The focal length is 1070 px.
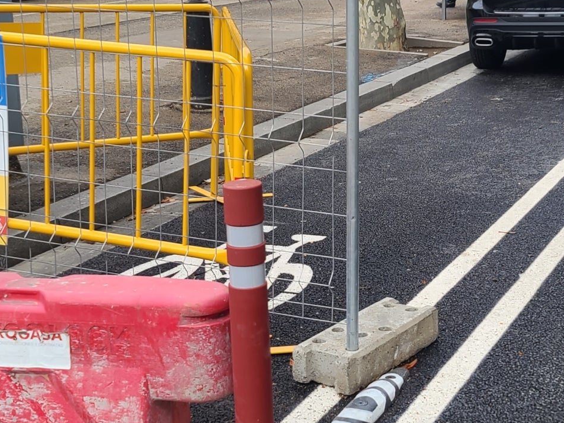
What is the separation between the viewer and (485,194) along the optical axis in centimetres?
639

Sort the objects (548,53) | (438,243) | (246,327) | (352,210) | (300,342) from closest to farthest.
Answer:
(246,327) < (352,210) < (300,342) < (438,243) < (548,53)

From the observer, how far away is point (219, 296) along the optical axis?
10.1ft

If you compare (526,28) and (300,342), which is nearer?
(300,342)

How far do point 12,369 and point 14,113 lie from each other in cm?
309

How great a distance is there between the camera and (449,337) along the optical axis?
431 centimetres

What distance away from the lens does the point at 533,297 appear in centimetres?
467

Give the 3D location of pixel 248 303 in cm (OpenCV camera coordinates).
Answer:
(-8, 24, 285)

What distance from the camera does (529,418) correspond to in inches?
142

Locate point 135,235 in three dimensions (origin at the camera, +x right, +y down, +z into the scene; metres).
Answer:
(-0.67, 0.11, 5.03)

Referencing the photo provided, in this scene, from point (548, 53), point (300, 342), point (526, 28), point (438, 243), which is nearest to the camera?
point (300, 342)

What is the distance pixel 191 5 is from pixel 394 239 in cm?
160

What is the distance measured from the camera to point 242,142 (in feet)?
16.7

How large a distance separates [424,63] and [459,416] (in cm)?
752

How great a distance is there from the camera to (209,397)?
10.2 ft

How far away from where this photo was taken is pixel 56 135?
746 cm

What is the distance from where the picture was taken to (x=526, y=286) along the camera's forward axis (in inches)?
189

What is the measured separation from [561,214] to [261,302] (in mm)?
3430

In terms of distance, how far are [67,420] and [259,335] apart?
2.32 feet

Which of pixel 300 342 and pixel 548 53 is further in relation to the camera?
pixel 548 53

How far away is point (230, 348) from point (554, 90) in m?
7.47

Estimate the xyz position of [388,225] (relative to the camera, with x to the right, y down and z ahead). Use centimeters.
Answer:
(59, 7, 584)

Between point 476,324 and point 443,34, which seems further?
point 443,34
